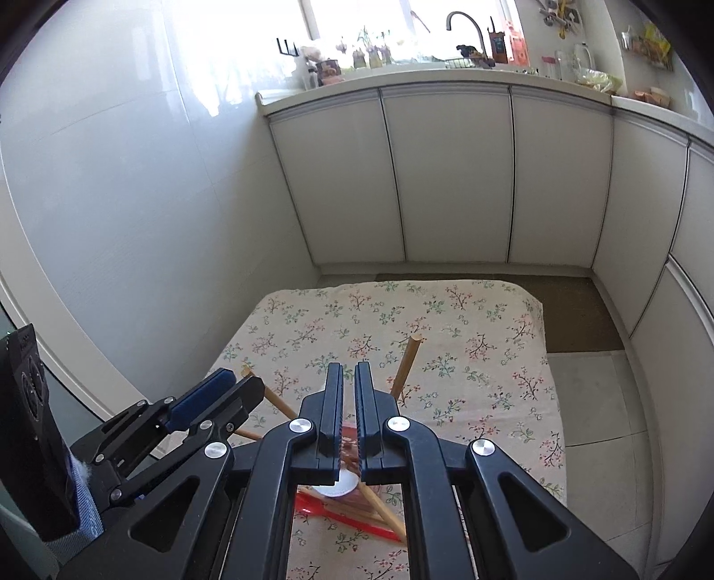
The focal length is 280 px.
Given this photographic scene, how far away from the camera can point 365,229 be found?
100.7 cm

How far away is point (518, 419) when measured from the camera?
1.009ft

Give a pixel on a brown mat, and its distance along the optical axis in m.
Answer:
[575,312], 0.758 m

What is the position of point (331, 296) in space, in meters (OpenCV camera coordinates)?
(-0.036, -0.010, 0.593)

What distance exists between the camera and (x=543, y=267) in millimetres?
895

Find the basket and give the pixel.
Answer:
(350,435)

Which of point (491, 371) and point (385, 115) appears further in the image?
point (385, 115)

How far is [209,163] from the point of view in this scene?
1.948 ft

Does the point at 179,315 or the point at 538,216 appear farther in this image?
the point at 538,216

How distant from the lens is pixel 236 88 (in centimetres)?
61.6

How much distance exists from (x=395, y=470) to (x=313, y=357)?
1.408ft

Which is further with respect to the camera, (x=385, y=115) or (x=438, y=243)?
(x=438, y=243)

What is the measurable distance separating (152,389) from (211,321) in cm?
24.4

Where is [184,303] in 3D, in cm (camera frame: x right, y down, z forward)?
(-39.0, 0.5, 56.8)

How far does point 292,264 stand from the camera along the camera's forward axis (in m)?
1.041

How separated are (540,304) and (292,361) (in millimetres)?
533

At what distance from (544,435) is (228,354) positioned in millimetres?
573

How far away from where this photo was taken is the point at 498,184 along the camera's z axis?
739 mm

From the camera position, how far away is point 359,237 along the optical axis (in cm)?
103.5
